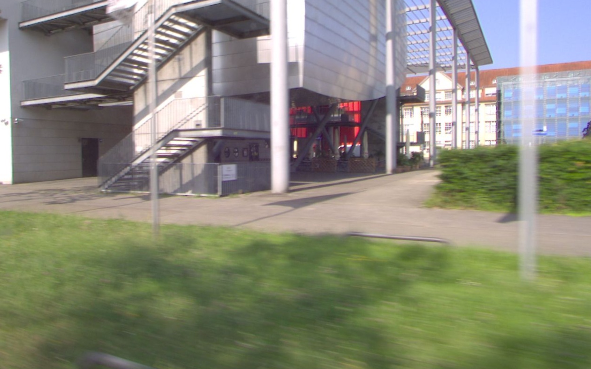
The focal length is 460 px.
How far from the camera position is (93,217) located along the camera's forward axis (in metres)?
9.76

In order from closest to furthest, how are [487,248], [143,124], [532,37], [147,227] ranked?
[532,37] < [487,248] < [147,227] < [143,124]

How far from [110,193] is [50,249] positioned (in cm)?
1070

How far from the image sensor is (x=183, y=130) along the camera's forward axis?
15.4m

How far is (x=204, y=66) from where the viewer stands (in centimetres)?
1726

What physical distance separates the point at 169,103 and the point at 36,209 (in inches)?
290

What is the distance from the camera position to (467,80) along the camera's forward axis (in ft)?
241

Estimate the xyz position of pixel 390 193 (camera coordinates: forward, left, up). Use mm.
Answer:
(16085, -3160, -278)

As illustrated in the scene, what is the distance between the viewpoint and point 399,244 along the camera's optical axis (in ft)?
23.2

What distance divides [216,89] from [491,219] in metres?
14.7

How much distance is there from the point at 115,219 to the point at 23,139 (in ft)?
57.3

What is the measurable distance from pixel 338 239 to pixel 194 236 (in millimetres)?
2329

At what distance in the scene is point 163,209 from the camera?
476 inches

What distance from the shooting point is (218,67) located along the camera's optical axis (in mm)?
21333

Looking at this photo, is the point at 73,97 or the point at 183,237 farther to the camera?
the point at 73,97

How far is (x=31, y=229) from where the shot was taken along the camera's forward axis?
316 inches

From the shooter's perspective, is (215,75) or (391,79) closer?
(215,75)

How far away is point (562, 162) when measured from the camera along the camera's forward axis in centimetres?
1067

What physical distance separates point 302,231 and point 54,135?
22278mm

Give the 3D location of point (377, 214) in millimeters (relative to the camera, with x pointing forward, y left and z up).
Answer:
(11053, -1878, -669)

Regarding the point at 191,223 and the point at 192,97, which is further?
the point at 192,97

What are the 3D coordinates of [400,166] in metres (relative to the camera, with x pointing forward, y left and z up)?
(32.27, -7.01, 1.22)

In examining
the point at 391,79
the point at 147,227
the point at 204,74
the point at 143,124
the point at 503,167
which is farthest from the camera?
the point at 391,79
